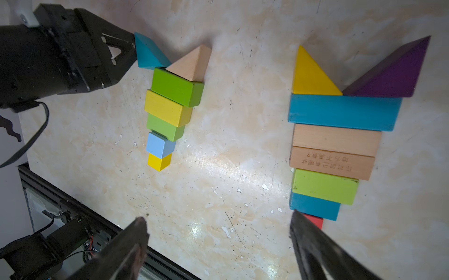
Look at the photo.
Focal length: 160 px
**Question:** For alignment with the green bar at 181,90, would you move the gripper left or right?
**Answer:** left

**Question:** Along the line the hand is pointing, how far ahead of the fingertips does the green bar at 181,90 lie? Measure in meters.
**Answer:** 0.14 meters

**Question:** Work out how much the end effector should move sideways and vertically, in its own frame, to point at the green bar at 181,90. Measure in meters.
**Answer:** 0.05 meters left / 0.05 meters up

